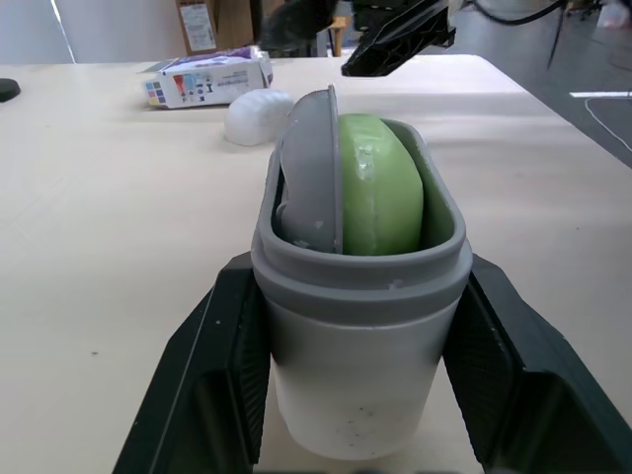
i need the depth for the green soap bar at pixel x=380, y=188
Use centimeters. Approx. 7.2cm
Range to the grey panel at pixel x=311, y=172 in centimeters? Approx. 7.1cm
Can you measure the grey panel at pixel x=311, y=172 to the green soap bar at pixel x=380, y=188 in centimeters? Approx. 1.3cm
Which is farther from the spot the photo was taken from, the spot at pixel x=514, y=313 or the spot at pixel x=614, y=159? The spot at pixel x=614, y=159
Distance of the spot at pixel x=341, y=209 from the lens in centimeters? Approx. 6.9cm
Along the viewing direction, how far away is the soap case at pixel x=355, y=346 in centimeters? Approx. 6.8cm
